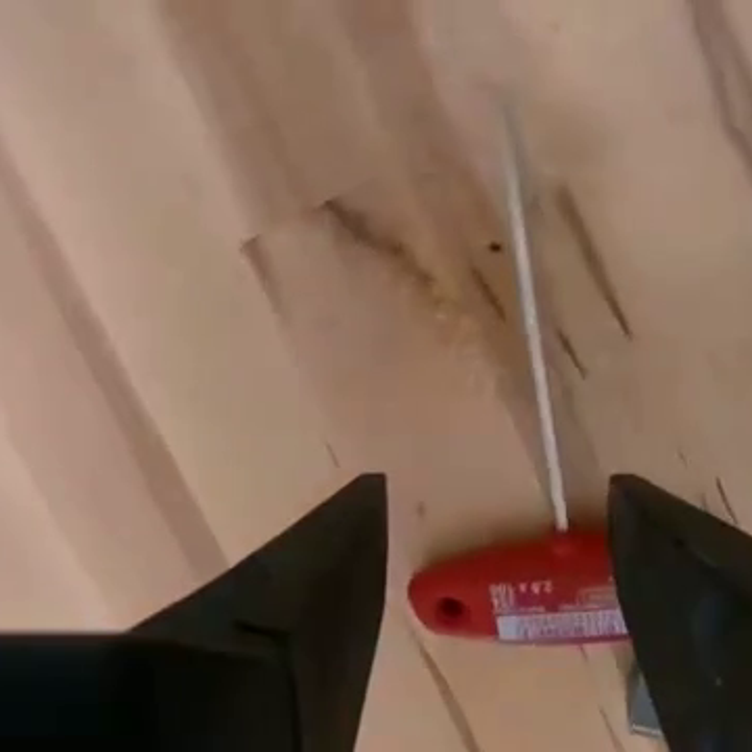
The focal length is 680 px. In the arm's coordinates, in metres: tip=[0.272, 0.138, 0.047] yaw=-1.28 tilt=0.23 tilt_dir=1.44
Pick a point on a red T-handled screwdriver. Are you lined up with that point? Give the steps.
Red T-handled screwdriver: at (521, 596)
Going straight down, the gripper lands at: (526, 403)
Gap right in the image ~ 0.002 m
Gap up in the image ~ -0.043 m
Image right, in the arm's axes = (cos(yaw), sin(yaw)) = (cos(-1.28), sin(-1.28)) = (0.287, -0.958)
Image up, in the arm's axes = (-sin(yaw), cos(yaw)) = (0.958, 0.287)
Move = gap right * image right + gap up * image up = 0.002 * (0.287, -0.958) + (-0.043) * (0.958, 0.287) = (-0.041, -0.014) m
New position = tip + move = (0.272, 0.138) + (-0.041, -0.014) = (0.231, 0.124) m
Distance to move = sqrt((-0.041)**2 + (-0.014)**2) = 0.043 m
Lined up (within 0.02 m)? 0.043 >= 0.02, so no
